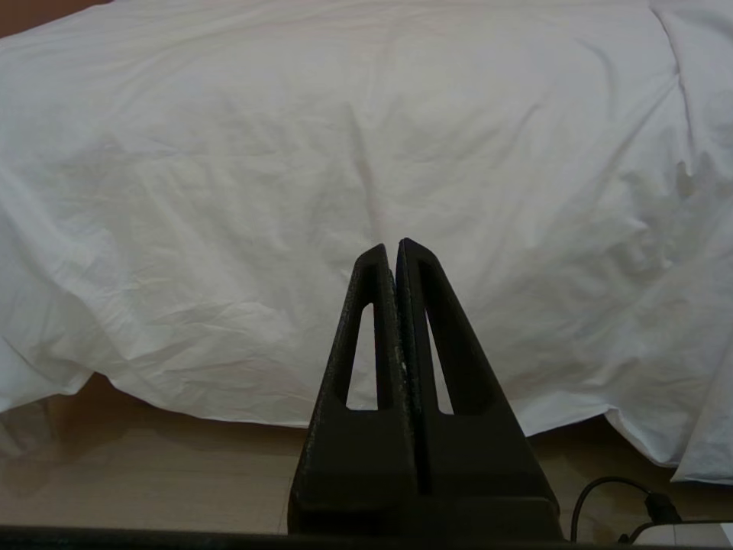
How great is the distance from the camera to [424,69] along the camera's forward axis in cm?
52.0

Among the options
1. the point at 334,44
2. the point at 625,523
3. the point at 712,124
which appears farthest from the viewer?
the point at 625,523

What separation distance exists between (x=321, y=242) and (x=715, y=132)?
37.7 cm

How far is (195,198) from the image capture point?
0.527 metres

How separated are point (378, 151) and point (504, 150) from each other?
123 mm

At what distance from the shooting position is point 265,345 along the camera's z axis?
543 mm

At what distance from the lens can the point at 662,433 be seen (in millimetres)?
563

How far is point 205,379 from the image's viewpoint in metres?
0.583

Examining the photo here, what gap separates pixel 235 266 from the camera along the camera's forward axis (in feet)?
1.746

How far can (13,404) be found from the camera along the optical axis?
60.5 cm

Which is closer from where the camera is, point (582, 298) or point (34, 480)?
point (582, 298)

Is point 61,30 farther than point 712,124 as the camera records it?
Yes

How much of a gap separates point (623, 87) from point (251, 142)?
0.369 m

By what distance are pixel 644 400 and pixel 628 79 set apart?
1.122ft

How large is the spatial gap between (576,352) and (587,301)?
6.6 centimetres

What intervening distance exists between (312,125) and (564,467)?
2.070 ft

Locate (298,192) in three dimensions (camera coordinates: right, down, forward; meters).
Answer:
(-0.070, -0.085, 0.516)

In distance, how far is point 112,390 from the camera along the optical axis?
95.8cm

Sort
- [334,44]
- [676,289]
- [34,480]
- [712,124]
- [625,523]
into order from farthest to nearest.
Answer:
[34,480] → [625,523] → [334,44] → [676,289] → [712,124]

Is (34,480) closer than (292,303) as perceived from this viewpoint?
No

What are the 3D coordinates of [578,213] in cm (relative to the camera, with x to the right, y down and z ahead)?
(19.9, -5.8, 47.8)

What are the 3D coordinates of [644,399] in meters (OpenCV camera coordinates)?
(0.309, 0.139, 0.561)

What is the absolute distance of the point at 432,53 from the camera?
1.754 feet
